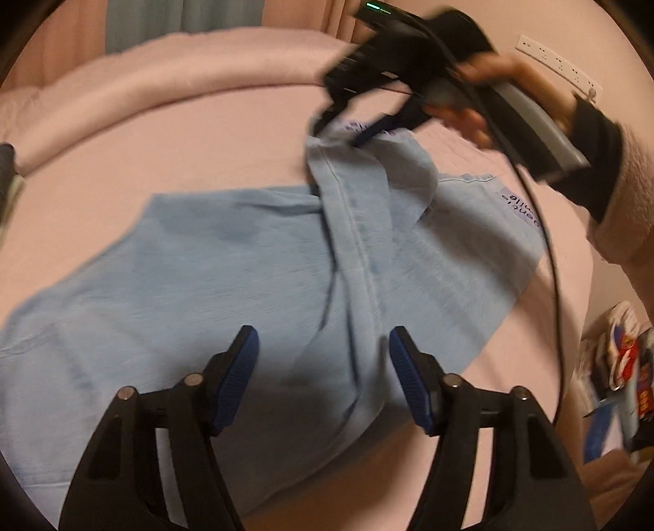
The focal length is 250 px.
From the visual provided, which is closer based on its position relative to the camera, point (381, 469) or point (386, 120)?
point (381, 469)

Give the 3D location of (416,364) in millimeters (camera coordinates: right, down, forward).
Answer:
(33, 35, 85)

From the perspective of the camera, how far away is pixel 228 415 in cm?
7.0

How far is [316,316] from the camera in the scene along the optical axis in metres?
0.153

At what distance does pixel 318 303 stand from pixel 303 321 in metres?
0.016

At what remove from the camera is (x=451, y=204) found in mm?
243

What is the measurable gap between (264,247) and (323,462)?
5.62 inches

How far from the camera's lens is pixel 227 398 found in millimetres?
72

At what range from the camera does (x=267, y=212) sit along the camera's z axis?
0.187 metres

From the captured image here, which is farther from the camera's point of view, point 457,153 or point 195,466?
point 457,153

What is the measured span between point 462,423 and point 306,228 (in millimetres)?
163

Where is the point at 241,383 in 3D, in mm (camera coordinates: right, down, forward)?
(-33, 44, 87)

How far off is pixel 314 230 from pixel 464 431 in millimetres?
163

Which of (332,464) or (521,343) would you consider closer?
(332,464)

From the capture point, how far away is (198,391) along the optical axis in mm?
67

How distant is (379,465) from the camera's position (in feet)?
0.358

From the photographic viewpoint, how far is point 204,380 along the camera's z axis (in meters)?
0.072

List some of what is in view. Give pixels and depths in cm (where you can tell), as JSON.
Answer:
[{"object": "rolled pink duvet", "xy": [164, 82], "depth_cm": 25.7}, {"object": "pink bed", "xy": [172, 139]}, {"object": "black cable", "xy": [552, 266]}]
